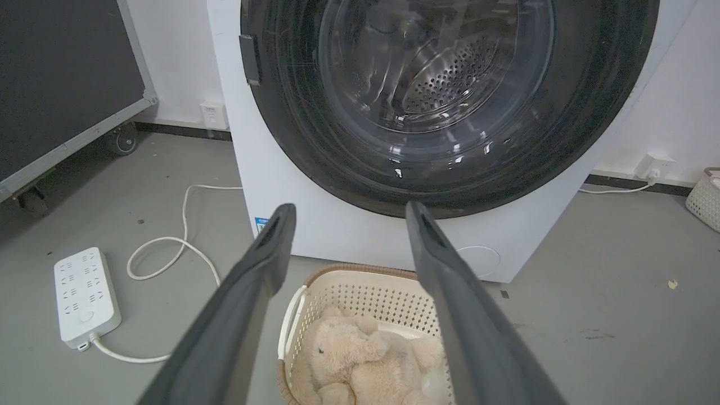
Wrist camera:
<question>Give the depth of the point at 228,132 relative to the camera. Don't use digits.</question>
<answer>one hundred ten centimetres</answer>
<question>Give the depth of the point at 310,319 relative to the camera. Don't use digits.</question>
<answer>forty-nine centimetres</answer>
<question>Give the depth of the point at 114,103 relative to the camera. Don't use digits.</question>
<answer>eighty-seven centimetres</answer>
<question>Give the depth of the point at 347,384 relative to the camera. Don't use digits.</question>
<answer>forty-one centimetres</answer>
<question>Give the depth of the point at 190,185 relative to the camera. Don't use digits.</question>
<answer>eighty-nine centimetres</answer>
<question>Give the depth of the point at 389,165 relative to the camera. Don't use digits.</question>
<answer>forty-six centimetres</answer>
<question>So how far is the point at 389,165 from the point at 114,103? Don't use digits.</question>
<answer>ninety-nine centimetres</answer>
<question>How far apart, point to point, are the point at 310,319 and the point at 228,132? Don't use digits.</question>
<answer>eighty-nine centimetres</answer>
